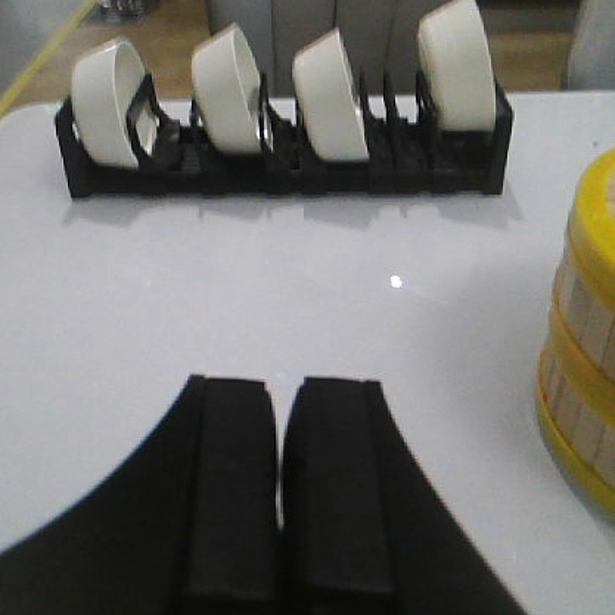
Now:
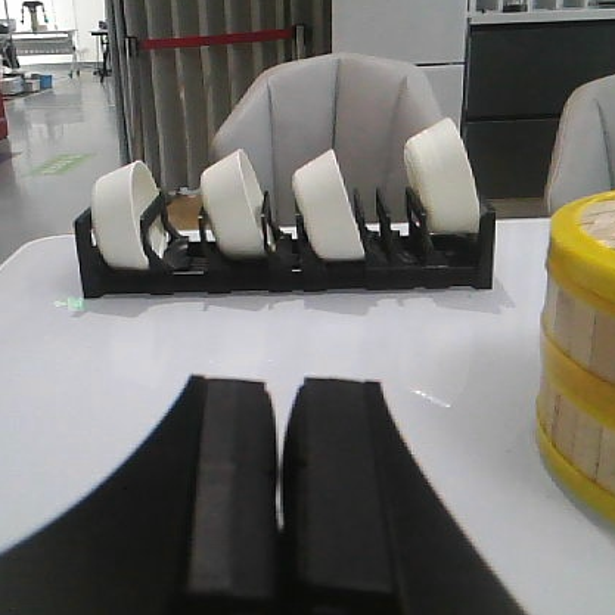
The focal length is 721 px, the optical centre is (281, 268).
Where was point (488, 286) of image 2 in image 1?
[498, 192]
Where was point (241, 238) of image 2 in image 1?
[236, 136]
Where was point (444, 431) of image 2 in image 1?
[442, 385]
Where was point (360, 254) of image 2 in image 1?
[364, 155]
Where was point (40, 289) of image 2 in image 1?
[24, 183]
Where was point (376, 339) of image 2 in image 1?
[377, 261]
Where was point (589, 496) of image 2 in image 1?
[582, 478]
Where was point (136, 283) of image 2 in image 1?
[125, 181]
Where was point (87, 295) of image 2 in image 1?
[75, 195]
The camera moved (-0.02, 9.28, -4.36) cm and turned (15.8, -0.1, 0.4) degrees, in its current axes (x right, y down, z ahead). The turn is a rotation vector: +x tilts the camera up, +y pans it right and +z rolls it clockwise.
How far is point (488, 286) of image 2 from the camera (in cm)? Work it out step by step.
In image 1: (498, 192)
Lens distortion: small
Corrected for the turn = (498, 192) rotated by (-15.8, 0.1, -0.4) degrees = (501, 391)
Parallax in y = 391 - 286 = 105 px
Pixels from centre = 391 - 268 = 123 px
Depth = (focal length * move down - pixels from centre * move ahead) / parallax = (721 * 9.28 - 123 * (-4.36)) / 105 = (6690.88 - (-536.28)) / 105 = 7227.16 / 105 = 68.8 cm
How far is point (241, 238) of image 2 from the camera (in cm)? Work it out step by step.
In image 1: (236, 136)
Lens distortion: small
Corrected for the turn = (236, 136) rotated by (-15.8, 0.1, -0.4) degrees = (238, 337)
Parallax in y = 337 - 238 = 99 px
Pixels from centre = 337 - 268 = 69 px
Depth = (focal length * move down - pixels from centre * move ahead) / parallax = (721 * 9.28 - 69 * (-4.36)) / 99 = (6690.88 - (-300.84)) / 99 = 6991.72 / 99 = 70.6 cm
